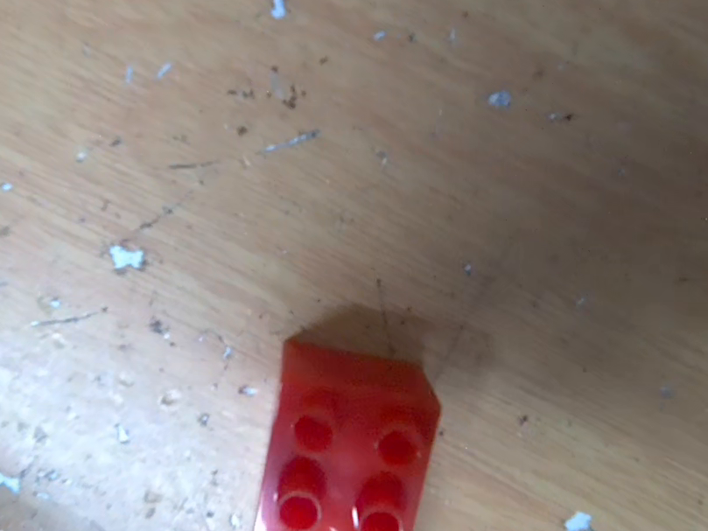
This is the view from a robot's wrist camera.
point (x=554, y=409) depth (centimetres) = 13.7
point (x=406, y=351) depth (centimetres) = 13.1
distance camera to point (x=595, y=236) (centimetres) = 13.0
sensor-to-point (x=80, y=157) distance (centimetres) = 11.4
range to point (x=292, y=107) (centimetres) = 11.8
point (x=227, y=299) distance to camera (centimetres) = 12.4
